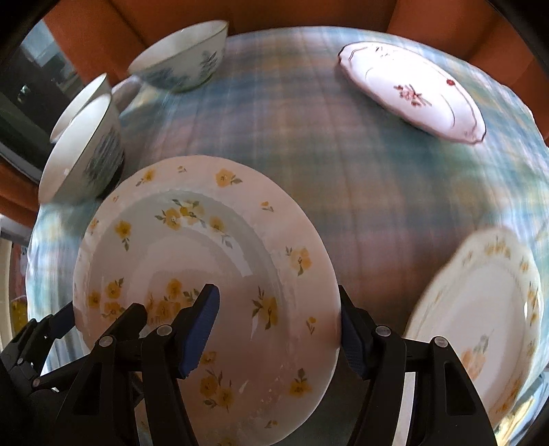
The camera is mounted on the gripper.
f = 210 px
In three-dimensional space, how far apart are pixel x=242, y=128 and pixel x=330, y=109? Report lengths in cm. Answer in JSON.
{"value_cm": 8.3}
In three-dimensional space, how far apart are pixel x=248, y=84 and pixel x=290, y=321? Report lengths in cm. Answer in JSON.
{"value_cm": 22.9}
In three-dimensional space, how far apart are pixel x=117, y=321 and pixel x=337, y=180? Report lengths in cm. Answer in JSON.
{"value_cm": 17.5}
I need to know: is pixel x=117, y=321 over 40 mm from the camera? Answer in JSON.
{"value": true}
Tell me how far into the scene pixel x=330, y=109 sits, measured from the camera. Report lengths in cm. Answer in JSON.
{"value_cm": 16.5}
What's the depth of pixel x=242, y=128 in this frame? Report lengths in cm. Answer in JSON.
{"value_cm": 16.9}
